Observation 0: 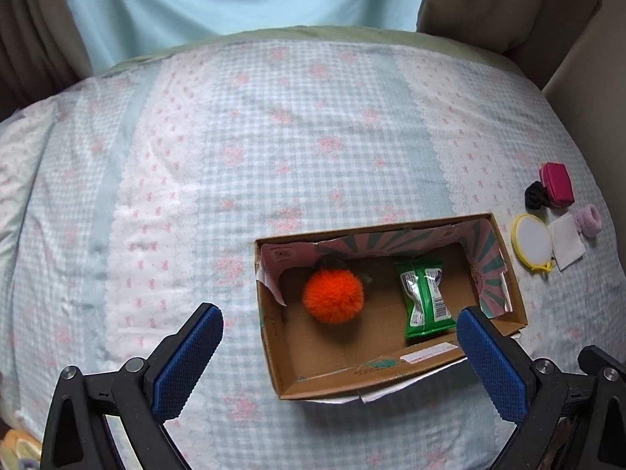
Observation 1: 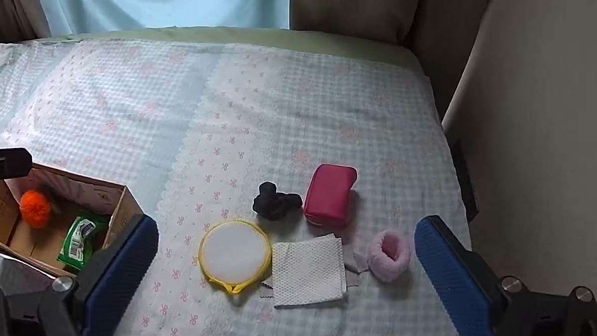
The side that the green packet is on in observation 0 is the right.
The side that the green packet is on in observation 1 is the left.
